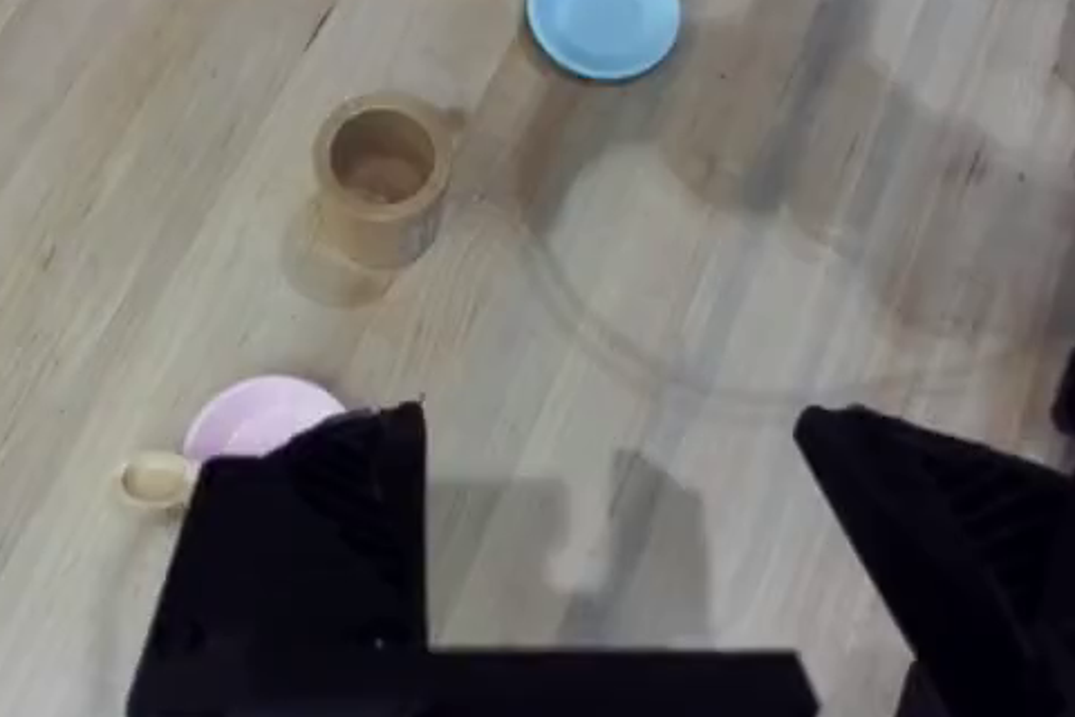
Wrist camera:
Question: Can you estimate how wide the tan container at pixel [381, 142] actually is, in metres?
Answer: About 0.054 m across.

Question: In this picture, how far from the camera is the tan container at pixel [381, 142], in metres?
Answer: About 0.361 m.

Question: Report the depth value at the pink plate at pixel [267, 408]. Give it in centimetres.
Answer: The depth is 36.2 cm.

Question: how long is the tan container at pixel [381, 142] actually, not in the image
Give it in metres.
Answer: Around 0.076 m long.

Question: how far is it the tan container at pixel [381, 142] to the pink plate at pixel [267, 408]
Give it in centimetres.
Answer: roughly 12.8 cm

